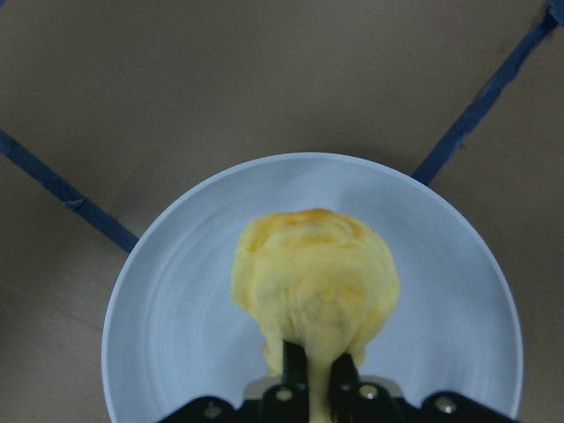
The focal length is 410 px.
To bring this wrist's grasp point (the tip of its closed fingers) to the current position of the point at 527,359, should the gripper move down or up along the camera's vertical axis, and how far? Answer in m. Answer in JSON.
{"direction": "down", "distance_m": 0.021}

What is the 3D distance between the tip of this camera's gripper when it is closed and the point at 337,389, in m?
0.039

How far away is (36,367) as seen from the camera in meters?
0.228

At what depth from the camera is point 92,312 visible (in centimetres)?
22.7

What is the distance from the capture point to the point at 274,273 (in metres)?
0.154

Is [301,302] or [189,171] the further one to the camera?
[189,171]

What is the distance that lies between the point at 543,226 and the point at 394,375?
0.366ft

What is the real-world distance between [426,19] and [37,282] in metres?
0.256

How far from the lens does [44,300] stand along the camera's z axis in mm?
227

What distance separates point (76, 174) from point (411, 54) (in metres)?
0.193

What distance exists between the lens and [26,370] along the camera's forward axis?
22.8 centimetres

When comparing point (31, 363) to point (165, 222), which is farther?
point (31, 363)

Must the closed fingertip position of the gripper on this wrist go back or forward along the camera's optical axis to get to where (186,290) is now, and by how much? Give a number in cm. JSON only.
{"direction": "forward", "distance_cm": 5.6}

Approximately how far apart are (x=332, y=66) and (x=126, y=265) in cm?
14.6

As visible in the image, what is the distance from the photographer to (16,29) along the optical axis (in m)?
0.225

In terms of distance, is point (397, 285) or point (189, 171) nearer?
point (397, 285)

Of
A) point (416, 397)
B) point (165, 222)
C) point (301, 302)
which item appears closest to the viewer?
point (301, 302)

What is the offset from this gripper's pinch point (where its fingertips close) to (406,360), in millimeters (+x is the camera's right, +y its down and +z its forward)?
(53, 21, 57)

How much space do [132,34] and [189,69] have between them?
0.121ft

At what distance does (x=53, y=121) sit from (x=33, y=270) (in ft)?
0.275

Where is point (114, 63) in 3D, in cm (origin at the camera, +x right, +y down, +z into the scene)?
(-9.3, -8.1, 22.4)

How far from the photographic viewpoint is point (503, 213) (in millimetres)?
217

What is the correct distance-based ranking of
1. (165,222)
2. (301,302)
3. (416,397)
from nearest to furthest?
(301,302) < (165,222) < (416,397)

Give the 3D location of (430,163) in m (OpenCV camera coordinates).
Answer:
(0.078, -0.026, 0.218)

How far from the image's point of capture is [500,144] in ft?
0.710

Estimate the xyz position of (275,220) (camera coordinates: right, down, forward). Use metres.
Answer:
(-0.004, 0.004, 0.171)

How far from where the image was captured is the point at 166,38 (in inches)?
8.76
